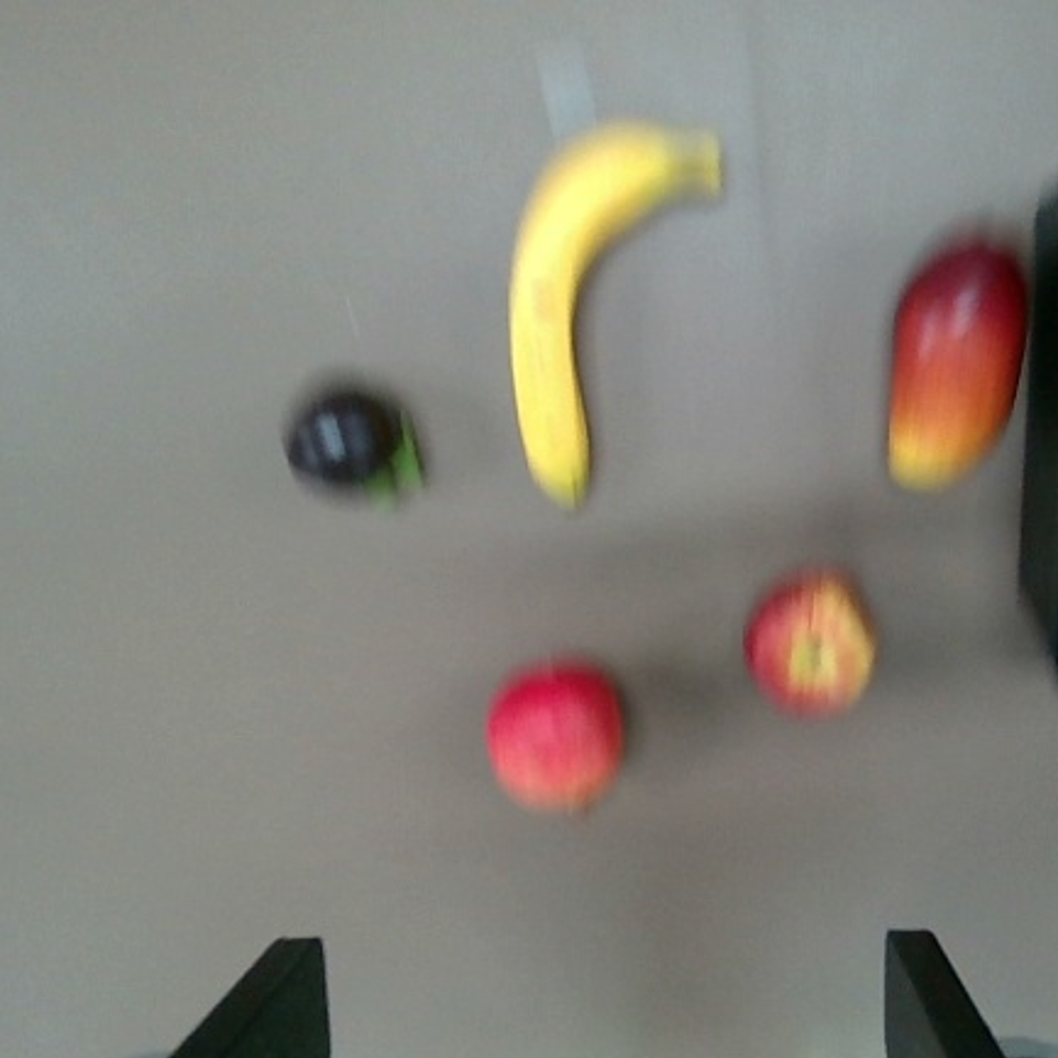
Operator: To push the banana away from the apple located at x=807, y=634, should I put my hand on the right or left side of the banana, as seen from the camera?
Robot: Right.
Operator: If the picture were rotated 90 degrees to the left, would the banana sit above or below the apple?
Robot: Below.
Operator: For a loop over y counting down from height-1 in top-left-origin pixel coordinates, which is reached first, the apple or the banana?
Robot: The apple.
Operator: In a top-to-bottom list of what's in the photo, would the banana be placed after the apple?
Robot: No.
